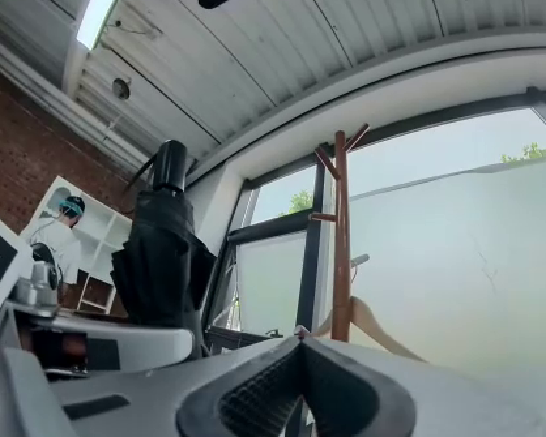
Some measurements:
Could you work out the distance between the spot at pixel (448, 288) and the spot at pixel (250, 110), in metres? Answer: 2.012 metres
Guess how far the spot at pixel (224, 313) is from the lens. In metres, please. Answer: 1.500 metres
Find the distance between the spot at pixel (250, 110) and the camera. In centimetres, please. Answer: 178.0 centimetres
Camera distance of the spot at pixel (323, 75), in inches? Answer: 53.5 inches
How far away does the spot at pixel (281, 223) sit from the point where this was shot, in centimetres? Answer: 141.9 centimetres
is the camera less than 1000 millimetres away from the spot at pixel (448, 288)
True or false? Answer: True
